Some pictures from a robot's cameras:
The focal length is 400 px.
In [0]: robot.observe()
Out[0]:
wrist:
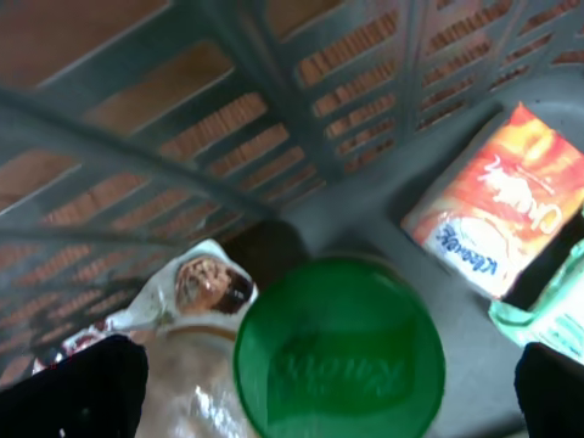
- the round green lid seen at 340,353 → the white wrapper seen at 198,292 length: 3.7 inches
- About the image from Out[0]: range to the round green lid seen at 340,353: 4.7 inches
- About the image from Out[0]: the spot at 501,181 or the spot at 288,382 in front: the spot at 288,382
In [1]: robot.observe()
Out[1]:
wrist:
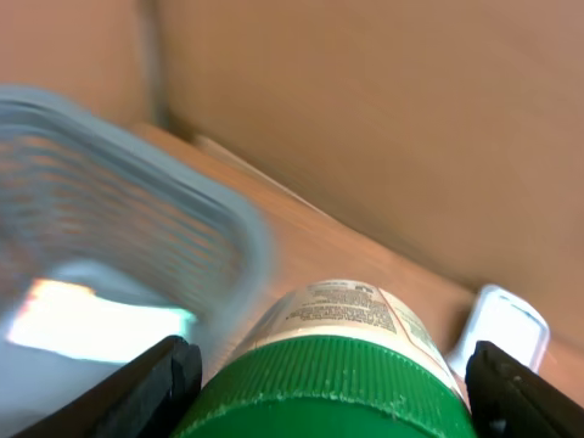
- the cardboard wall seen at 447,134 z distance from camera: 18.9 inches
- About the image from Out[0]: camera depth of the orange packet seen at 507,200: 6.3 inches
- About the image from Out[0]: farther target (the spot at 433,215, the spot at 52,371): the spot at 433,215
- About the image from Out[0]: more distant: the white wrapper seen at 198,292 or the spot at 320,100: the white wrapper seen at 198,292
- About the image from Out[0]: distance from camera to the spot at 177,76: 2.8 inches
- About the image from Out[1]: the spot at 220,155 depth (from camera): 28.8 inches
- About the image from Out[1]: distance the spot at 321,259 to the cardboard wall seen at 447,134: 11.0 inches
